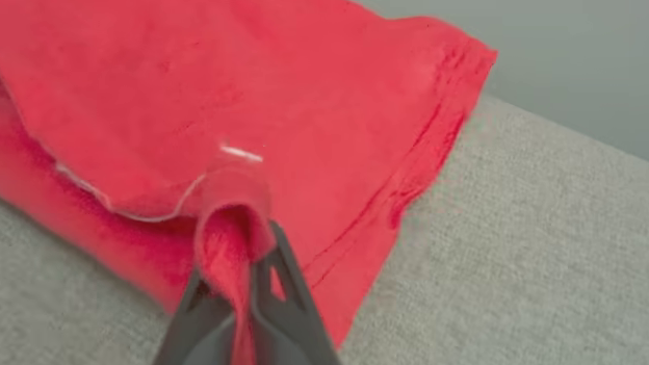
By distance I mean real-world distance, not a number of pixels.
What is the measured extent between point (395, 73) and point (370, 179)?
0.237ft

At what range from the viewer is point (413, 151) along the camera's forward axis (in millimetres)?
235

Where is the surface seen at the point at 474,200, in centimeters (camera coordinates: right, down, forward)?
(6.5, 0.8, 24.3)

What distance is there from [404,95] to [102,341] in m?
0.172

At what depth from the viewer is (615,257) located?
0.243 meters

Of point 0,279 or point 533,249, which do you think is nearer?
point 0,279

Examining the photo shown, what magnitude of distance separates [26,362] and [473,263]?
17.3cm

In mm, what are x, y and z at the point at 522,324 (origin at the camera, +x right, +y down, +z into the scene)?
(74, 54, 210)

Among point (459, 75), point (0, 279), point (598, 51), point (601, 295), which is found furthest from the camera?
point (598, 51)

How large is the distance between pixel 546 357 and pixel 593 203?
8.9 centimetres

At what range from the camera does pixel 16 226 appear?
0.593 ft

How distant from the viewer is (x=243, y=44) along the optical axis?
0.805 feet

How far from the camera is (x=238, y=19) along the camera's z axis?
0.839ft

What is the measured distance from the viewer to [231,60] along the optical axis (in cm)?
23.6

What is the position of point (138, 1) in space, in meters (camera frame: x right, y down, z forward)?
(-0.093, -0.091, 0.246)

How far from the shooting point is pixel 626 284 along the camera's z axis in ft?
0.772

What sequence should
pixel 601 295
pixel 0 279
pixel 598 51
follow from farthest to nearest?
pixel 598 51
pixel 601 295
pixel 0 279

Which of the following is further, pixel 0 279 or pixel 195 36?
pixel 195 36

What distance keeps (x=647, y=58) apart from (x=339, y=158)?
1.127 ft

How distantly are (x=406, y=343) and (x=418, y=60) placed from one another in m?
0.140

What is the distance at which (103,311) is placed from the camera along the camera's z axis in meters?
0.172

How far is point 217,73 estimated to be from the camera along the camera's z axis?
0.228 metres
